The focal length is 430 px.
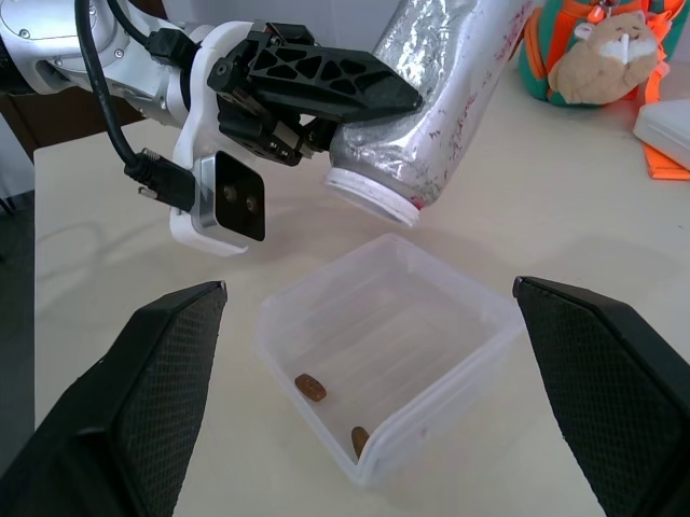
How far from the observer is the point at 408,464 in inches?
7.41

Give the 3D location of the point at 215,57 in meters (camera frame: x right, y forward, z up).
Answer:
(-0.059, 0.203, 0.095)

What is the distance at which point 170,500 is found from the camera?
68mm

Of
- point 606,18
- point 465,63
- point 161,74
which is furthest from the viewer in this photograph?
point 606,18

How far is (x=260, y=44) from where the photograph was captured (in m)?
0.184

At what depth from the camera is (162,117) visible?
0.825 feet

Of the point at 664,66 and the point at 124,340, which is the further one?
the point at 664,66

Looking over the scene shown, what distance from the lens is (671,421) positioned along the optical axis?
0.057 meters

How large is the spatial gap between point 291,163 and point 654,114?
0.364 m

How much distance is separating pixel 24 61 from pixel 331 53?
178mm

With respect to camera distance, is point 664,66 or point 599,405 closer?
point 599,405

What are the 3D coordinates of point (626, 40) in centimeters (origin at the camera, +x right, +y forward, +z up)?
(27.1, 40.1, 20.3)

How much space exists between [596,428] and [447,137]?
0.119 m

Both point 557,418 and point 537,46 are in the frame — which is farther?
point 537,46

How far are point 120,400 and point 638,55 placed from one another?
0.512m

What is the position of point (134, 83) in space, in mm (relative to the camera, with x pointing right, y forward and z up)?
(-113, 234, 95)

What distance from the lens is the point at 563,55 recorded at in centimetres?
44.4

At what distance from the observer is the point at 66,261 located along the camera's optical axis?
0.366m

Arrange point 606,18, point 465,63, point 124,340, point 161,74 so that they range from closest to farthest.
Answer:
point 124,340 → point 465,63 → point 161,74 → point 606,18

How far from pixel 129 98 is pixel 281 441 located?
8.19 inches

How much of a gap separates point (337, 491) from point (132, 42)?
25.2cm

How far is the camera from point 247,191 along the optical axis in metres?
0.225

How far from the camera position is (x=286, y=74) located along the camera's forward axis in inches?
7.03
